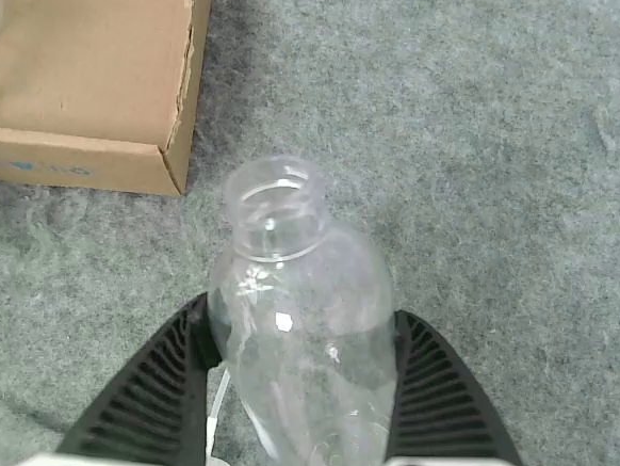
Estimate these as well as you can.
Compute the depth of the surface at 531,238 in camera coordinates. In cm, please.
It's about 24.6 centimetres away.
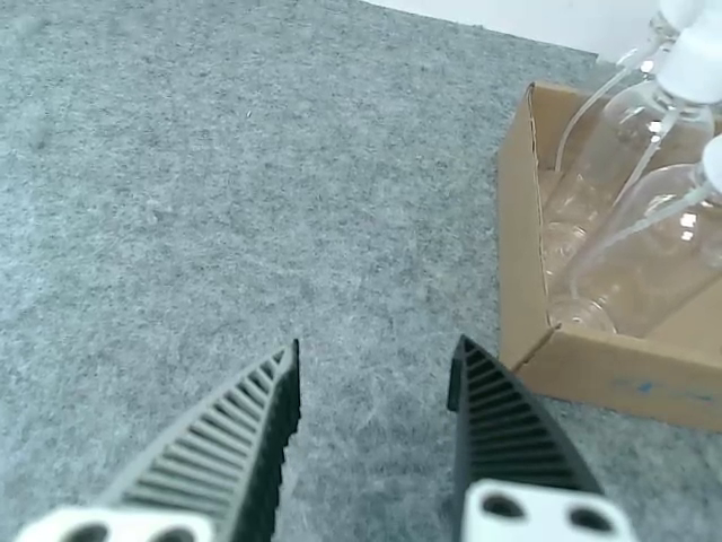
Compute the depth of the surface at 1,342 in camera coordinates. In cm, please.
It's about 19.8 centimetres away.
